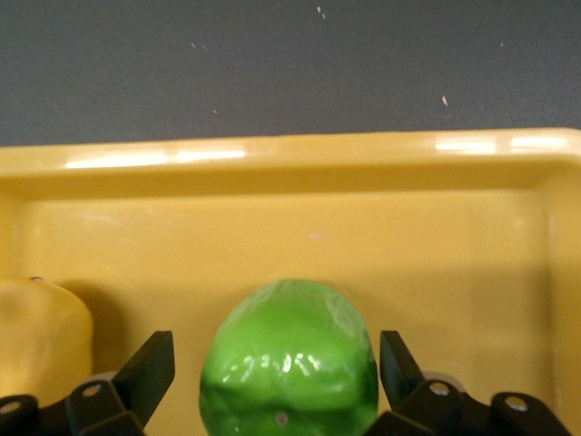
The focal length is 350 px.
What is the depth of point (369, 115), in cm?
18.6
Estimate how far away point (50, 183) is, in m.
0.181
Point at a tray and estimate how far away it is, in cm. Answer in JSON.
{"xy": [273, 163], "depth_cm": 16.9}
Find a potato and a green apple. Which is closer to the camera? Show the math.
Potato: pixel (41, 341), depth ≈ 14.6 cm
Green apple: pixel (289, 355), depth ≈ 12.2 cm
Comparison: 12.2 < 14.6
Closer: green apple
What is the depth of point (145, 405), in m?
0.123
